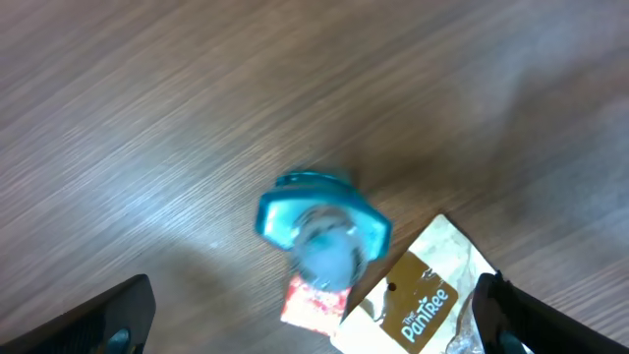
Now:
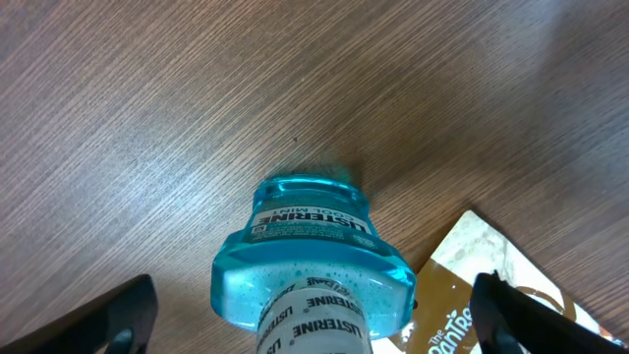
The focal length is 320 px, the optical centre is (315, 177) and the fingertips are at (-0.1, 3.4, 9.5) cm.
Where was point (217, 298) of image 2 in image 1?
[260, 222]
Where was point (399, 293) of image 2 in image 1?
[383, 227]
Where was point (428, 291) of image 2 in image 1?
[405, 277]
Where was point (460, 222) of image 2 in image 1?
[433, 224]
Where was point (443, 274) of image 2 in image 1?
[418, 264]
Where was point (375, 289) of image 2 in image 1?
[367, 223]
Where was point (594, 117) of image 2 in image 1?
[541, 154]
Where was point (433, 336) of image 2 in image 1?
[406, 317]
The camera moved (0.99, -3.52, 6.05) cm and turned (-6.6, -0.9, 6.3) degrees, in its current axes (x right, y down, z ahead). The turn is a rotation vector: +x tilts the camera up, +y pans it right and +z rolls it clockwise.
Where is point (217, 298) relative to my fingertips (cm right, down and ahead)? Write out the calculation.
In image 1: (260, 222)
Lens distortion: small
With the camera's turn undone = (260, 222) rotated by (6.6, 0.9, -6.3) degrees = (269, 190)
Shift in y = 190 − 298 = -108 px
Pixels from centre = 190 − 177 = 13 px
Depth = (focal length × move down − pixels from centre × move ahead) ÷ shift = (320 × (-3.52) − 13 × 6.05) ÷ (-108) = (-1126.4 − 78.65) ÷ (-108) = -1205.05 ÷ (-108) = 11.2 cm
Right of the camera = (x − centre x) × depth ÷ focal length = (217 − 315) × 11.2 ÷ 320 = -3.4 cm
Down from the camera = (y − centre y) × depth ÷ focal length = (298 − 177) × 11.2 ÷ 320 = 4.2 cm
Offset = (right, down, depth) − fingertips = (-3.4, 4.2, 11.2) − (-0.1, 3.4, 9.5) = (-3.3, 0.8, 1.7) cm
If I closed now, would that point be between the fingertips? maybe
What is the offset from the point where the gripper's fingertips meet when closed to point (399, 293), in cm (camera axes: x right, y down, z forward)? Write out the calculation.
In image 1: (383, 227)
Lens distortion: small
With the camera's turn undone = (383, 227) rotated by (6.6, 0.9, -6.3) degrees = (391, 182)
Shift in y = 182 − 293 = -111 px
Pixels from centre = 182 − 177 = 5 px
Depth = (focal length × move down − pixels from centre × move ahead) ÷ shift = (320 × (-3.52) − 5 × 6.05) ÷ (-111) = (-1126.4 − 30.25) ÷ (-111) = -1156.65 ÷ (-111) = 10.4 cm
Right of the camera = (x − centre x) × depth ÷ focal length = (399 − 315) × 10.4 ÷ 320 = 2.7 cm
Down from the camera = (y − centre y) × depth ÷ focal length = (293 − 177) × 10.4 ÷ 320 = 3.8 cm
Offset = (right, down, depth) − fingertips = (2.7, 3.8, 10.4) − (-0.1, 3.4, 9.5) = (2.8, 0.4, 0.9) cm
If I closed now, would that point be between the fingertips? maybe
